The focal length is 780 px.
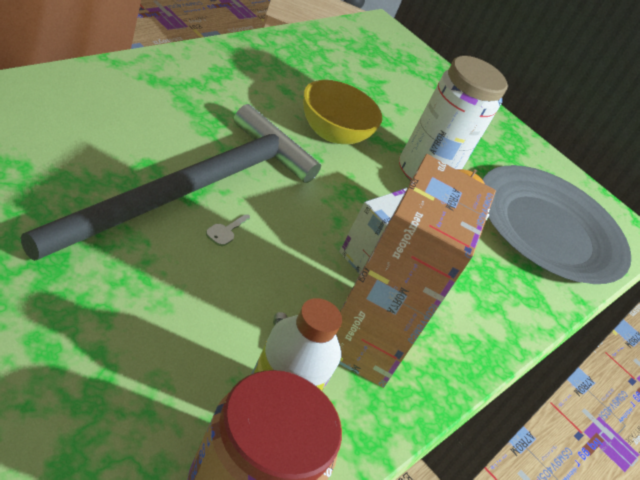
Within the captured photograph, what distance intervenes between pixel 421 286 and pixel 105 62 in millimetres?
482

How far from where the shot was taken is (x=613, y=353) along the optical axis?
2002mm

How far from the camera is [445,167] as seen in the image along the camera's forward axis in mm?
633

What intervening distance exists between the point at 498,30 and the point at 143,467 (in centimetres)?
86.6

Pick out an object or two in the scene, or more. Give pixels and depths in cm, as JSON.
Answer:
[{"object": "hammer", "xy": [175, 186], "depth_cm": 73.0}, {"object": "bowl", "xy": [340, 111], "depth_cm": 94.4}]

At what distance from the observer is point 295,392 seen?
51.7 cm

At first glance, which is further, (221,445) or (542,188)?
(542,188)

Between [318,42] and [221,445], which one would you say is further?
[318,42]

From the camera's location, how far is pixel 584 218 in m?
0.965

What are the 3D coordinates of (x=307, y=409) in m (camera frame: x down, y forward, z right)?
(0.111, 0.510, -0.008)

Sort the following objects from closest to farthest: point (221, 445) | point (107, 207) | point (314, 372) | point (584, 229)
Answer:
1. point (221, 445)
2. point (314, 372)
3. point (107, 207)
4. point (584, 229)

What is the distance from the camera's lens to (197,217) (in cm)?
74.5

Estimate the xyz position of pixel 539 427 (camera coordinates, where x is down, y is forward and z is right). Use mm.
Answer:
(418, 1732, 489)

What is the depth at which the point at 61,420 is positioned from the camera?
0.552 metres

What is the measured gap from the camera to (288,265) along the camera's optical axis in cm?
74.0

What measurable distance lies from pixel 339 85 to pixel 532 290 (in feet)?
1.085

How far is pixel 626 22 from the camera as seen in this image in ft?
3.372

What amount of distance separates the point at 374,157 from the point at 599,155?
0.386 meters
